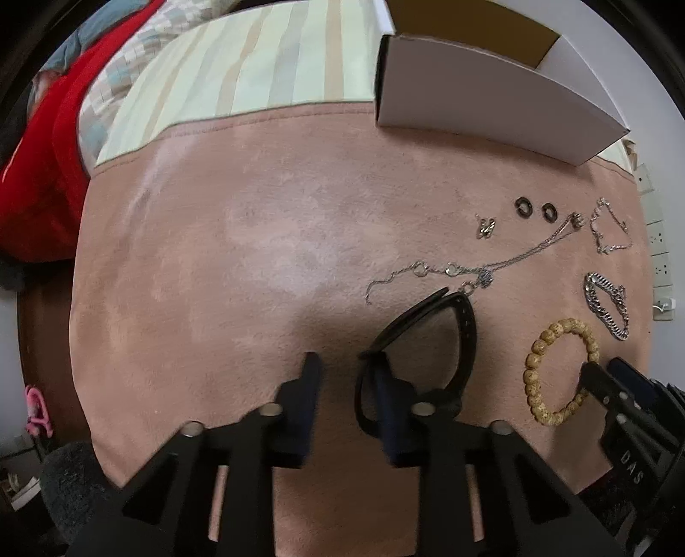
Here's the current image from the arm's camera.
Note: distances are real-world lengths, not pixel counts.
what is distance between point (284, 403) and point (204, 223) 11.0 cm.
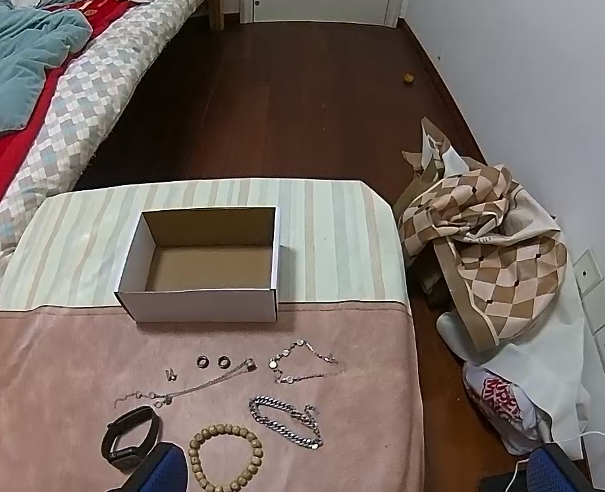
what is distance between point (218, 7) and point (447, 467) 240.3 cm.
